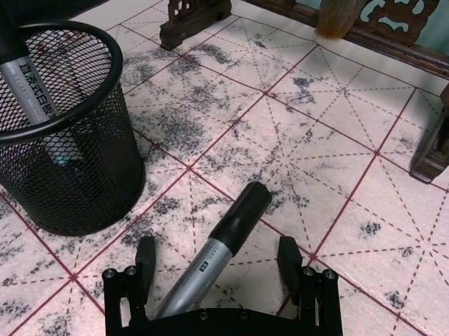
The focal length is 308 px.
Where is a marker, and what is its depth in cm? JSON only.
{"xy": [229, 228], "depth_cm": 17.7}
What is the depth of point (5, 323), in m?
0.16
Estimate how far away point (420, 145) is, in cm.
23.4
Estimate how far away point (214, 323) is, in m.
0.10
